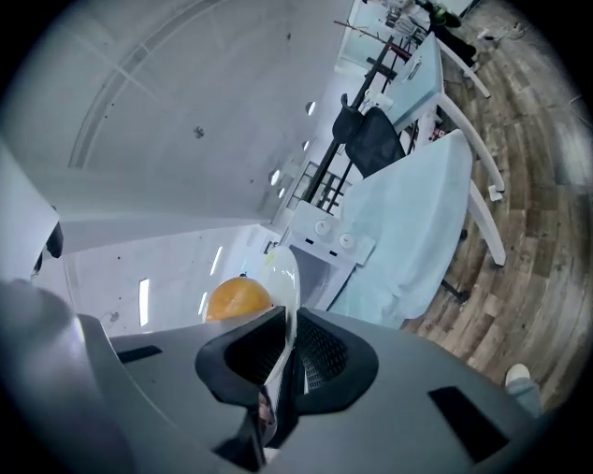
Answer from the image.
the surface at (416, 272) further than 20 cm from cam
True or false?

True.

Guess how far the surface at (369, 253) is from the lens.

About 39.1 cm.

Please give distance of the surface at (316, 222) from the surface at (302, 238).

About 7.0 cm.

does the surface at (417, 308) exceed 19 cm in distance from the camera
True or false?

True.

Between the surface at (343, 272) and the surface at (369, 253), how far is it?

About 10.0 cm.

